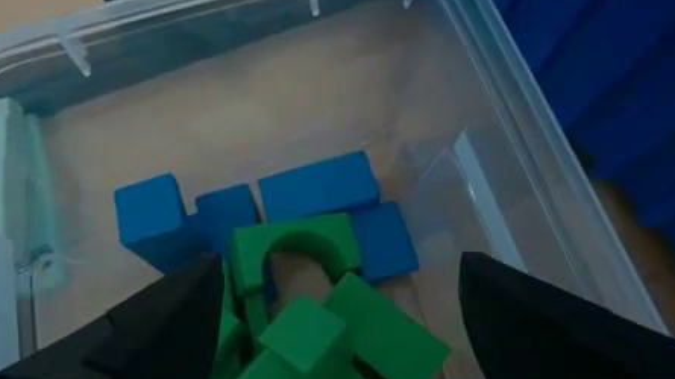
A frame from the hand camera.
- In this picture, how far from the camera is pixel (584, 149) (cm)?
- 27.1 centimetres.
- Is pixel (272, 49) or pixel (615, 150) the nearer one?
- Pixel (615, 150).
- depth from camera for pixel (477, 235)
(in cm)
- 17.5 centimetres.
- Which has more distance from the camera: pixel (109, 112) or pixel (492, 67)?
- Pixel (109, 112).
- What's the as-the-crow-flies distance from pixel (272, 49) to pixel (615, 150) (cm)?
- 21.3 centimetres.
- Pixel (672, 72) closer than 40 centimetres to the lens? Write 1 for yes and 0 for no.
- 1
